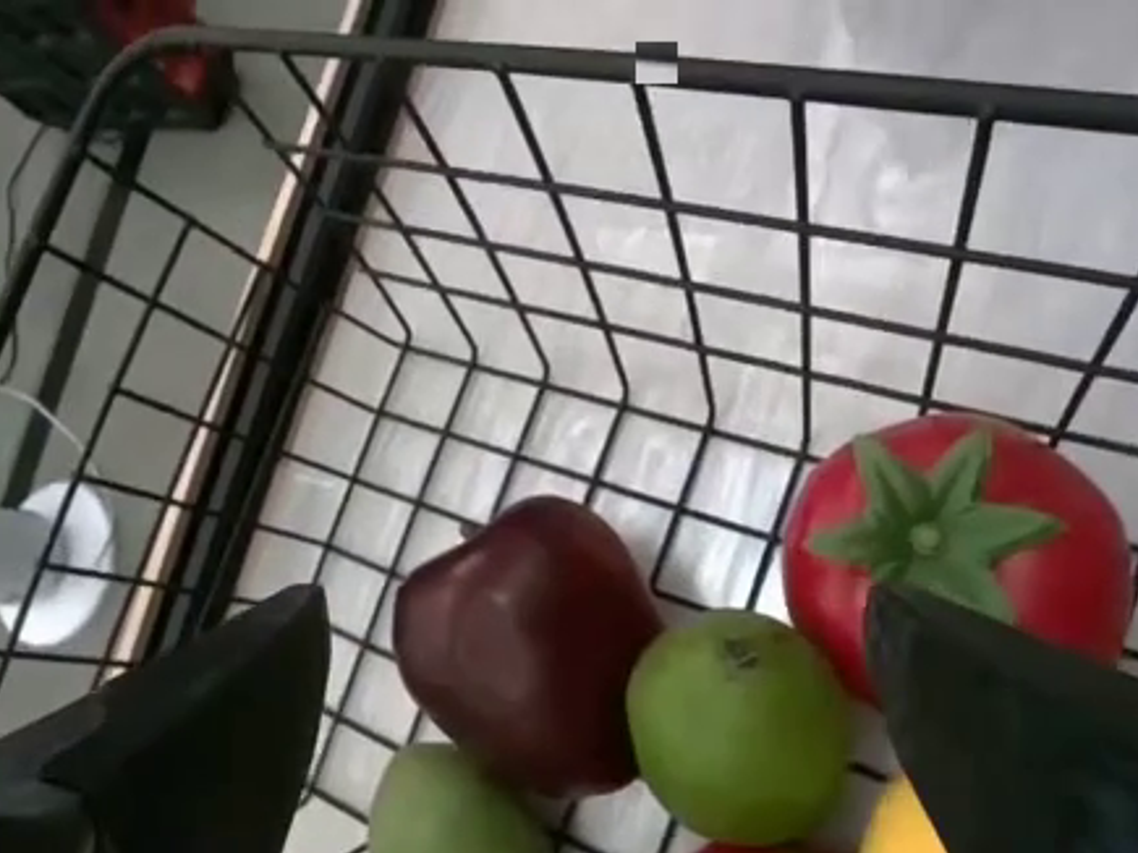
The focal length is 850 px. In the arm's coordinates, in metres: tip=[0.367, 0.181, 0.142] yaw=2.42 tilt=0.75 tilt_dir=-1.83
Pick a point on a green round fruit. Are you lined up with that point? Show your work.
Green round fruit: pixel (733, 692)
Spot straight below the gripper: (701, 667)
Gap right in the picture: about 0.006 m
Gap up in the picture: about -0.005 m
Picture right, in the arm's axes = (cos(yaw), sin(yaw)) = (cos(2.42), sin(2.42)) = (-0.751, 0.661)
Picture up, in the arm's axes = (-sin(yaw), cos(yaw)) = (-0.661, -0.751)
Move = gap right * picture right + gap up * picture up = 0.006 * (-0.751, 0.661) + (-0.005) * (-0.661, -0.751) = (-0.001, 0.008) m
Target = tip + move = (0.367, 0.181) + (-0.001, 0.008) = (0.366, 0.189) m
Length of the move = sqrt((-0.001)^2 + 0.008^2) = 0.008 m
Lined up (within 0.02 m)? 0.008 < 0.02, so yes
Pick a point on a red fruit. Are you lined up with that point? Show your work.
Red fruit: pixel (524, 613)
Spot straight below the gripper: (701, 667)
Gap right in the picture: about -0.042 m
Gap up in the picture: about 0.015 m
Picture right, in the arm's axes = (cos(yaw), sin(yaw)) = (cos(2.42), sin(2.42)) = (-0.751, 0.661)
Picture up, in the arm's axes = (-sin(yaw), cos(yaw)) = (-0.661, -0.751)
Move = gap right * picture right + gap up * picture up = -0.042 * (-0.751, 0.661) + 0.015 * (-0.661, -0.751) = (0.022, -0.039) m
Target = tip + move = (0.367, 0.181) + (0.022, -0.039) = (0.389, 0.142) m
Length of the move = sqrt(0.022^2 + (-0.039)^2) = 0.045 m
Lined up (within 0.02 m)? 0.045 >= 0.02, so no
